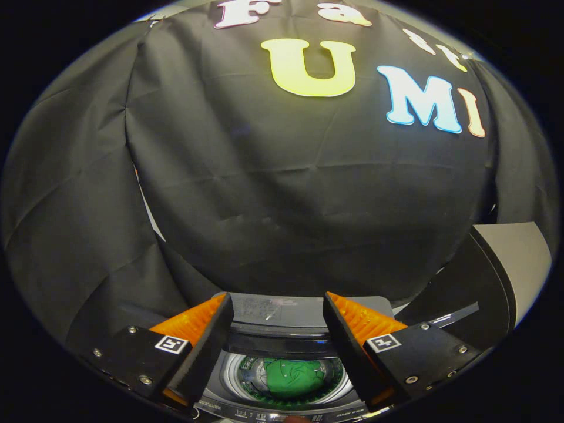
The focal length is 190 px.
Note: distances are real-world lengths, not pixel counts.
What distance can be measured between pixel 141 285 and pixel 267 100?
31.25 inches

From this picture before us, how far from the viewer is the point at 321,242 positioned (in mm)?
715

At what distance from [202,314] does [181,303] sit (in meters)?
0.70

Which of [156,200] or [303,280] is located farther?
[303,280]

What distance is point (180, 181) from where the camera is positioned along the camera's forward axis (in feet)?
1.77

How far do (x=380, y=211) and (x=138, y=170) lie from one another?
0.86 meters

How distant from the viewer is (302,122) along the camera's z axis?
21.43 inches

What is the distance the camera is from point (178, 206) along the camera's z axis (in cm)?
56.8

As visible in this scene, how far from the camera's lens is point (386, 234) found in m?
0.71

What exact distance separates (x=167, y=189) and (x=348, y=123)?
634 mm

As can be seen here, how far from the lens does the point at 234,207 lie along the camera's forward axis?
630 millimetres

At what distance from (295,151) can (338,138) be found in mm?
153

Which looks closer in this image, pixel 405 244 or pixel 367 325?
pixel 367 325

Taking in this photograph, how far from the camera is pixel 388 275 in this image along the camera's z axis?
801mm

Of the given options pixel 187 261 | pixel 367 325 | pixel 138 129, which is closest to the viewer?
pixel 367 325

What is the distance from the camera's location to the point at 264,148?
0.57 m

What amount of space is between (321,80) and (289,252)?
0.73 metres

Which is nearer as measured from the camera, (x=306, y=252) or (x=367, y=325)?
(x=367, y=325)

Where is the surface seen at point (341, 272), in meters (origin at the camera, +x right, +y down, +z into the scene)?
(0.261, 0.308, 0.780)

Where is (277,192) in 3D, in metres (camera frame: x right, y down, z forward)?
(-0.014, -0.072, 0.630)

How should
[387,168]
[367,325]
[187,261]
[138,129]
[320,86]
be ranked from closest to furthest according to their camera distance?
[367,325]
[138,129]
[320,86]
[387,168]
[187,261]

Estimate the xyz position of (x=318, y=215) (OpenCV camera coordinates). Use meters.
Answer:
(0.130, 0.015, 0.673)

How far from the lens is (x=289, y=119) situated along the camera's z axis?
538 mm
